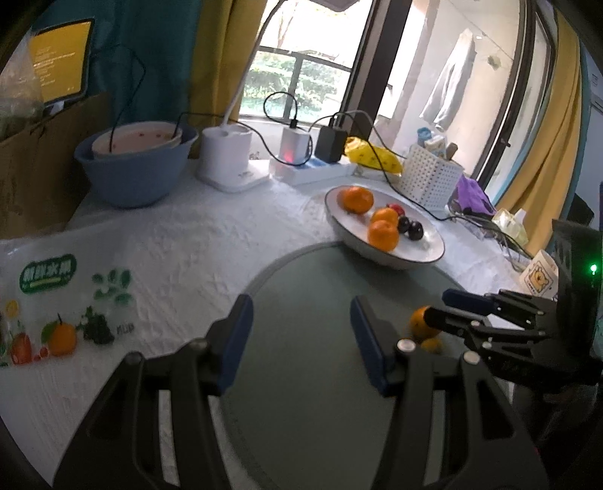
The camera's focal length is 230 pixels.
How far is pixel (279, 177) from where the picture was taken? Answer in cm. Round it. About 38 cm
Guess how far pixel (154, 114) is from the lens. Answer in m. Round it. About 0.28 m
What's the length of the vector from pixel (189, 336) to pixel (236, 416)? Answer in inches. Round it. About 3 in
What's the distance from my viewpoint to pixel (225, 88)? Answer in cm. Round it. About 28 cm
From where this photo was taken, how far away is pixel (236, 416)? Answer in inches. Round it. About 4 in
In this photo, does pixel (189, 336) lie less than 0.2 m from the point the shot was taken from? Yep
